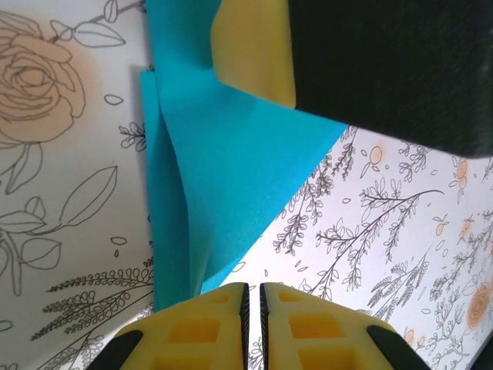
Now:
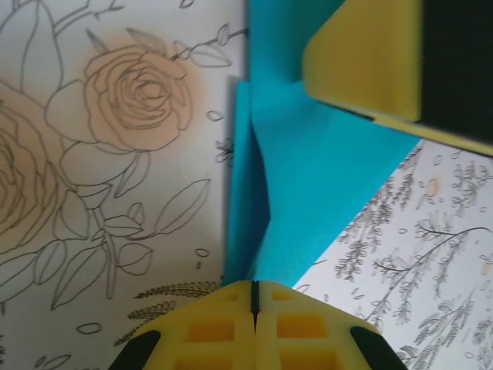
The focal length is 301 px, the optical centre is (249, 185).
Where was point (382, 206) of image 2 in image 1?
[321, 178]
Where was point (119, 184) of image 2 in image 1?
[9, 180]
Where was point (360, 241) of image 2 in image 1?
[299, 215]
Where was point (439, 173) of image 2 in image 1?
[383, 139]
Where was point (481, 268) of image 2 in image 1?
[434, 229]
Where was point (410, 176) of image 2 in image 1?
[351, 145]
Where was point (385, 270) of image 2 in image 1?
[330, 241]
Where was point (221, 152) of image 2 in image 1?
[126, 137]
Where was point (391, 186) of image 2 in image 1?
[330, 157]
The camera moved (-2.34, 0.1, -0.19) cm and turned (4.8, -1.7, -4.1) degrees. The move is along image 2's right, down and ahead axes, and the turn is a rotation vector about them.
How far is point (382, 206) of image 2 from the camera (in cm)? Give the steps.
Same point in image 1: (321, 178)
Lens distortion: small
With the camera's turn undone = (321, 178) rotated by (-4.8, 1.7, 4.1) degrees = (330, 209)
Parallax in x = 330 − 382 = -52 px
Pixels from centre = 330 − 249 = 81 px
Depth = (focal length × move right − pixels from centre × move ahead) ÷ parallax = (301 × (-2.34) − 81 × (-0.19)) ÷ (-52) = (-704.34 − (-15.39)) ÷ (-52) = -688.95 ÷ (-52) = 13.2 cm
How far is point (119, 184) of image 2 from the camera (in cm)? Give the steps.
Same point in image 1: (9, 180)
Lens distortion: small
With the camera's turn undone = (9, 180) rotated by (-4.8, 1.7, 4.1) degrees = (23, 189)
Parallax in x = 23 − 119 = -96 px
Pixels from centre = 23 − 249 = -226 px
Depth = (focal length × move right − pixels from centre × move ahead) ÷ parallax = (301 × (-2.34) − (-226) × (-0.19)) ÷ (-96) = (-704.34 − 42.94) ÷ (-96) = -747.28 ÷ (-96) = 7.8 cm
